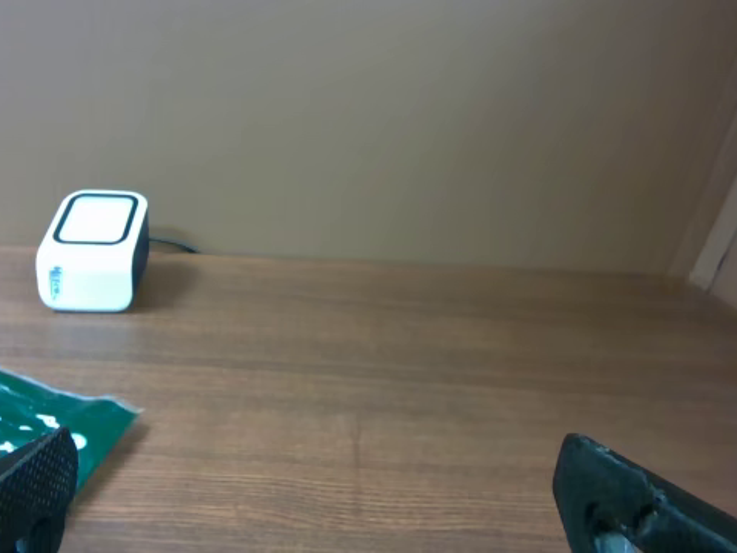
- what's the real distance the spot at pixel x=516, y=163 to the spot at pixel x=48, y=458
Give it in mm. Return JSON.
- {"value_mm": 612}
- Out of the spot at pixel x=516, y=163 and the spot at pixel x=519, y=332, which is closer in? Return JSON.
- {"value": "spot at pixel x=519, y=332"}
- How far away from the viewer does the spot at pixel x=48, y=458 sit, in mm? Return JSON.
- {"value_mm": 80}
